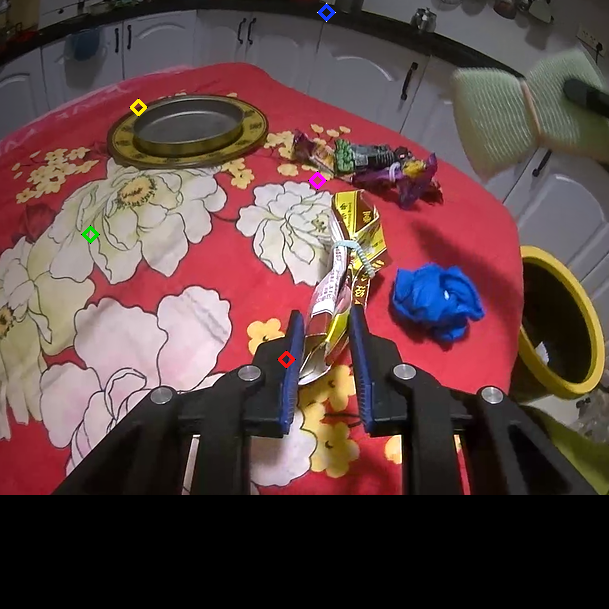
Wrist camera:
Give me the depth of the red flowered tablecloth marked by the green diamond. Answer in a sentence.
It's 171 mm away.
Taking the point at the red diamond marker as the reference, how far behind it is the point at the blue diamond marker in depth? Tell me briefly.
Close to 630 mm.
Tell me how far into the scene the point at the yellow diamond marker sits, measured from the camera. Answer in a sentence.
The depth is 307 mm.
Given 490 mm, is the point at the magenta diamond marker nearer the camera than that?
yes
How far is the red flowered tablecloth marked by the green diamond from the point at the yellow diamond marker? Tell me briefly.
Around 233 mm, point to point.
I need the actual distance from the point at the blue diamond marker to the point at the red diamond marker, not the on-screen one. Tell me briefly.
~1030 mm
